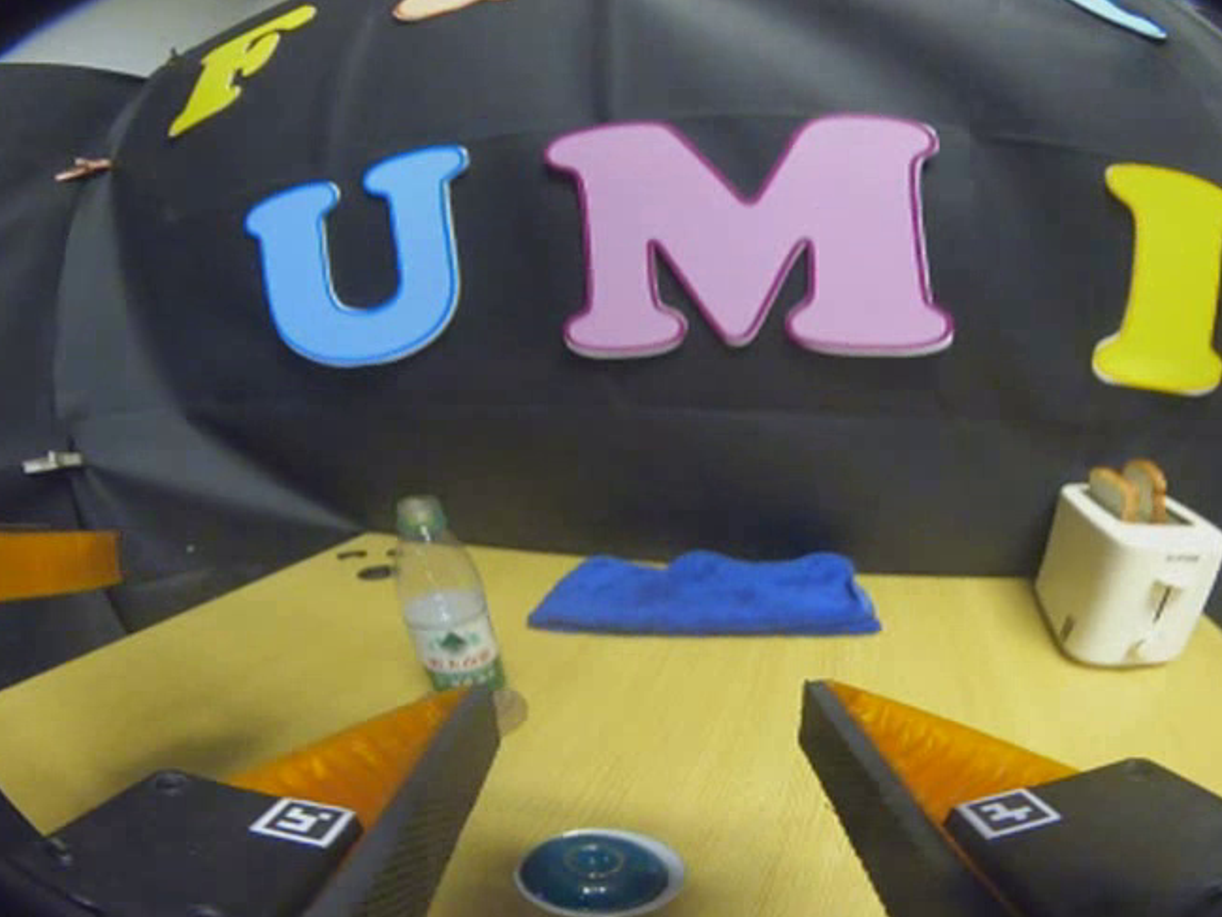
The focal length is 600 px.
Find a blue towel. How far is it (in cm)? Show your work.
Pixel: (718, 594)
Edges: (548, 593), (865, 593)
Apparent size = 865 − 548 = 317 px
Physical size ≈ 33.8 cm
Distance from the camera = focal length × physical size ÷ apparent size = 600 × 33.8 ÷ 317 = 64.0 cm
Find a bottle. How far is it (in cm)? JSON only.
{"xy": [441, 594], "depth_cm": 38.5}
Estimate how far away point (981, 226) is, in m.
0.469
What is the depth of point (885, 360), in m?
0.548
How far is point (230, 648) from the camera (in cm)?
54.3
